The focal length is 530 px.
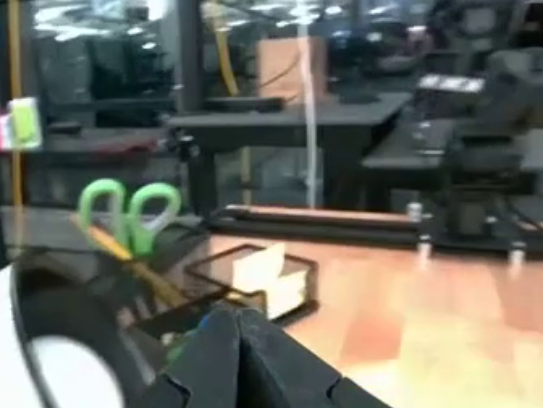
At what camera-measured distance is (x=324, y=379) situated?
0.07 m

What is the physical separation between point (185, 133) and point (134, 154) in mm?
995

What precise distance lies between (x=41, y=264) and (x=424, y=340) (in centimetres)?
41.4

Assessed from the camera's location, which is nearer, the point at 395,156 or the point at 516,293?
the point at 516,293

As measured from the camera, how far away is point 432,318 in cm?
55.3

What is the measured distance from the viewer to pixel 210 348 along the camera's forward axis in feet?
0.27

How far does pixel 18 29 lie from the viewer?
364.3 centimetres

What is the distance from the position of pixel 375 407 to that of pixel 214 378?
21mm

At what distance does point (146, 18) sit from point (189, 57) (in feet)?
8.57

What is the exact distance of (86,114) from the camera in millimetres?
3606

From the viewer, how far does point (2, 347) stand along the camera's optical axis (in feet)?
0.42

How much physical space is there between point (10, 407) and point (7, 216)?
337.6 centimetres

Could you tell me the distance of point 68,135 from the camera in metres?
2.57

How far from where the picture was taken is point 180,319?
1.607ft

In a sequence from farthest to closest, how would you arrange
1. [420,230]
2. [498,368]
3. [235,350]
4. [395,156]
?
[395,156] → [420,230] → [498,368] → [235,350]

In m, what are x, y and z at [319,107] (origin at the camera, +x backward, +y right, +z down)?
(-1.245, 0.102, -0.217)

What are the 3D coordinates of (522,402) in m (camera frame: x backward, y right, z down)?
(-0.417, 0.187, 0.150)

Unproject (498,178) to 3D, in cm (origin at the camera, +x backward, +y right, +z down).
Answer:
(-70.6, 27.7, -2.9)

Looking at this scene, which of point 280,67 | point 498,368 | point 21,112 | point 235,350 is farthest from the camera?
point 21,112

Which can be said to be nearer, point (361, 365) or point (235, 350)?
point (235, 350)

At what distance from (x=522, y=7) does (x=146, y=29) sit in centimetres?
339.5

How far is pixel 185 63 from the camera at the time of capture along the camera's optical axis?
1.21m

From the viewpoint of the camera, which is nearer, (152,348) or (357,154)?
(152,348)
